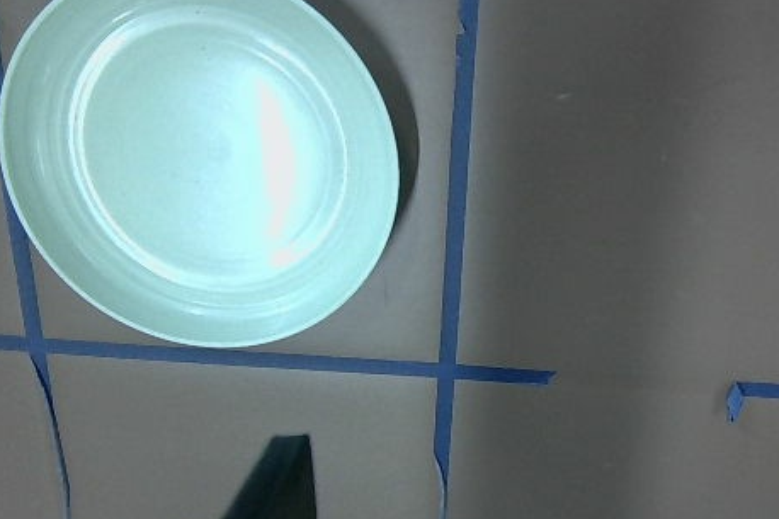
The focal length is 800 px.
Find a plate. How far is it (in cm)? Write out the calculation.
Position in the image: (198, 147)
Edge pixels: (50, 4), (344, 299)
Size in pixels = sqrt((344 - 50)**2 + (299 - 4)**2) = 416 px
Physical size ~ 19.6 cm
Depth = focal length * physical size / size in pixels = 800 * 19.6 / 416 = 37.7 cm
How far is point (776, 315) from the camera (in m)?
0.448
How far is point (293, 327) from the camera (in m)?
0.426
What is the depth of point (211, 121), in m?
0.404
